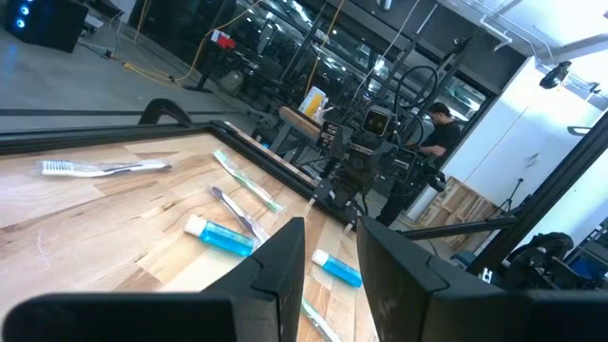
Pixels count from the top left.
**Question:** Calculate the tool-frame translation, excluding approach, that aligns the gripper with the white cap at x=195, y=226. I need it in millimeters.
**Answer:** left: 152 mm; down: 141 mm

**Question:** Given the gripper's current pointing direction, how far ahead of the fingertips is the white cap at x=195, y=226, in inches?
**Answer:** 9.7 in

